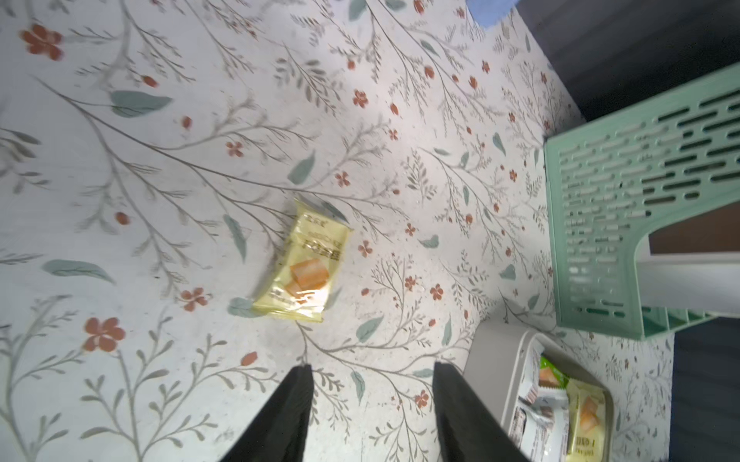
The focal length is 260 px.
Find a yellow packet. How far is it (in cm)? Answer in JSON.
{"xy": [296, 292], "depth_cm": 18.7}
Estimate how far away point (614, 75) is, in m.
0.44
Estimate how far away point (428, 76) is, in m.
0.30
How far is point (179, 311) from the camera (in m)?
0.17
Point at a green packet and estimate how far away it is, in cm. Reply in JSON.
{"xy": [553, 379], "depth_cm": 28.4}
